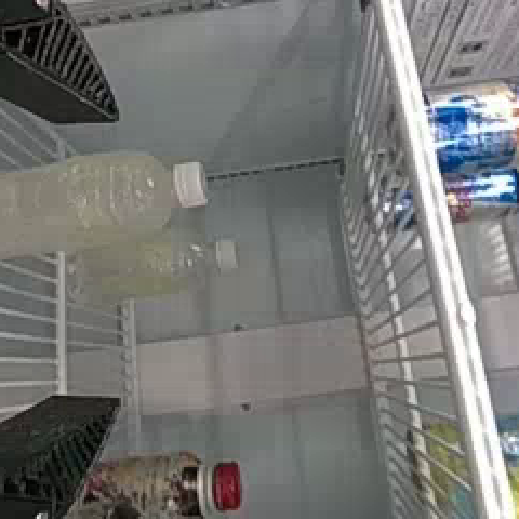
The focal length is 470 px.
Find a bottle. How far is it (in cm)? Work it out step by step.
Pixel: (83, 202)
Edge pixels: (77, 159), (91, 244)
Apparent span = √((91 - 77)² + (244 - 159)²) = 86 px
Actual span ≈ 5.6 cm
Depth = focal length × actual span / apparent span = 470 × 5.6 / 86 = 30.6 cm
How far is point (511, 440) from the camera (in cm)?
36.4
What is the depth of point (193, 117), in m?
0.451
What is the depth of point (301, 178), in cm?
60.5
